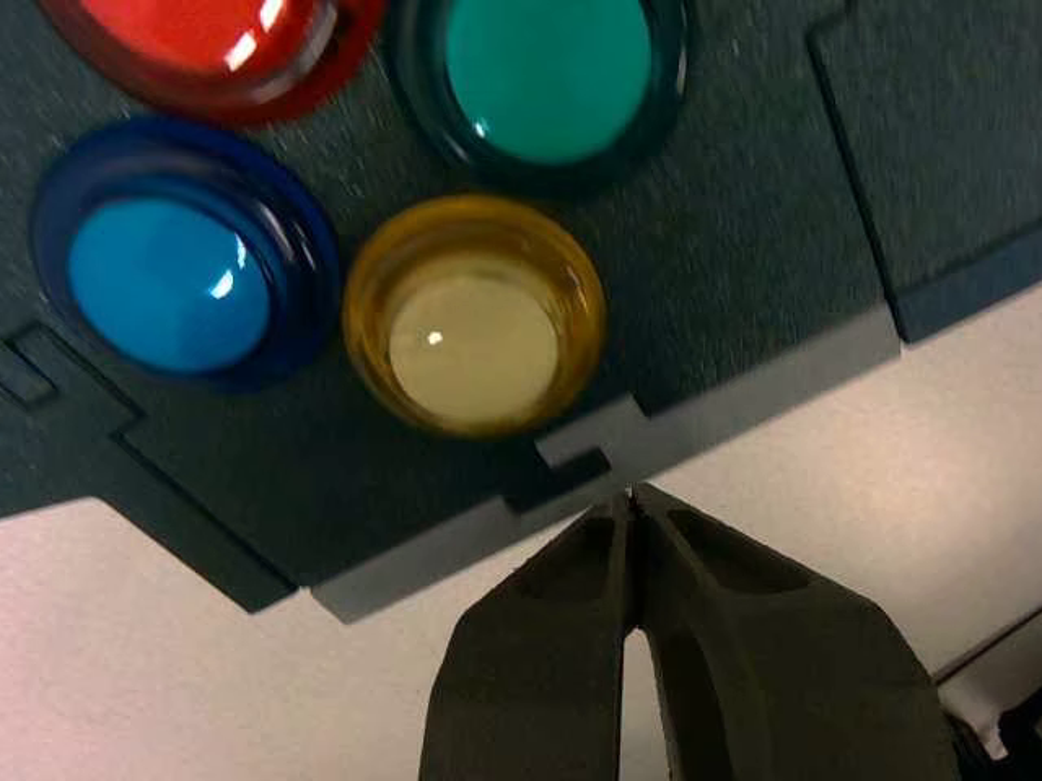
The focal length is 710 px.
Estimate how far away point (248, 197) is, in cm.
7.6
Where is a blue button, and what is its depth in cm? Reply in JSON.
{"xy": [170, 283], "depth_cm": 7.7}
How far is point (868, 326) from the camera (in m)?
0.101
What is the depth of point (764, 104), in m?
0.084
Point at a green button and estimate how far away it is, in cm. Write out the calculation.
Position in the image: (549, 75)
Endpoints: (398, 99), (681, 99)
Size in pixels = 681 − 398 = 283 px
Actual size ≈ 3.2 cm
Depth = focal length × actual size ÷ size in pixels = 710 × 3.2 ÷ 283 = 8.0 cm
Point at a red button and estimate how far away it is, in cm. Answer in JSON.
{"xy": [222, 39], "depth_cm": 6.8}
